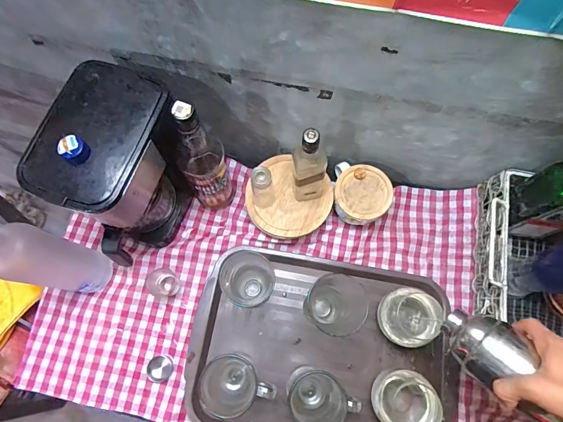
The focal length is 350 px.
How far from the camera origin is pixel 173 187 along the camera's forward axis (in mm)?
617

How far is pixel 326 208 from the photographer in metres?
0.614

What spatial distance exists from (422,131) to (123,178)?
427 mm

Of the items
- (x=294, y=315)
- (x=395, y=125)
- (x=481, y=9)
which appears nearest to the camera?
(x=481, y=9)

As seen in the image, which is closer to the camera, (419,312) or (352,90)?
(352,90)

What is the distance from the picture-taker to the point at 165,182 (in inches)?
23.63

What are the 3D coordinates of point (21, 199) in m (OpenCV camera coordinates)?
(-0.969, -0.041, 1.284)

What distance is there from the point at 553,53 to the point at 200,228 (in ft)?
1.813

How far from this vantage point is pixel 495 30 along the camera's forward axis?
35.2 centimetres

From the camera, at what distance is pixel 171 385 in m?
0.569

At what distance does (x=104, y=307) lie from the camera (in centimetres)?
59.9

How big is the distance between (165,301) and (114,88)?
35.9cm

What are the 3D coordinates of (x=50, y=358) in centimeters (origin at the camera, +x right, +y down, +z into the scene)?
(-38.9, 24.8, 58.2)

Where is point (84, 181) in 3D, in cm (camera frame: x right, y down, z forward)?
(-23.4, -3.6, 41.2)

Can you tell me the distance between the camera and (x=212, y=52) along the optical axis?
0.460m

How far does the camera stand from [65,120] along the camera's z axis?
0.426 m

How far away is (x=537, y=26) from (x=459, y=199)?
0.359 metres

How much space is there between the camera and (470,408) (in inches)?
21.66

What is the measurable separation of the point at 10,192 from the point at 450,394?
1.475 metres

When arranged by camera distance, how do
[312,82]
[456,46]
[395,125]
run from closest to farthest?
[456,46], [312,82], [395,125]

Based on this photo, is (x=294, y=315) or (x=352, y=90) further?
(x=294, y=315)

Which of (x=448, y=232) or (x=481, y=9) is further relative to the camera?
(x=448, y=232)

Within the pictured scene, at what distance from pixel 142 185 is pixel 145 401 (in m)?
0.362
